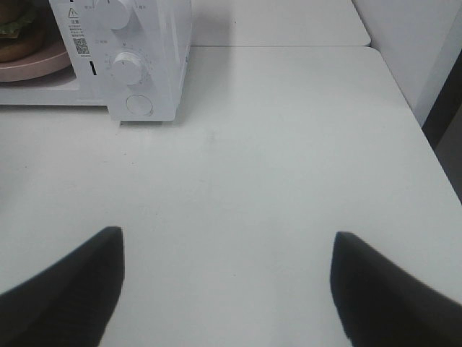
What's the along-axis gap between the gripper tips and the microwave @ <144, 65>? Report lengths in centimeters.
The microwave @ <144, 65>: 36.2 centimeters.
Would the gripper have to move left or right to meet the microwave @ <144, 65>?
Should be left.
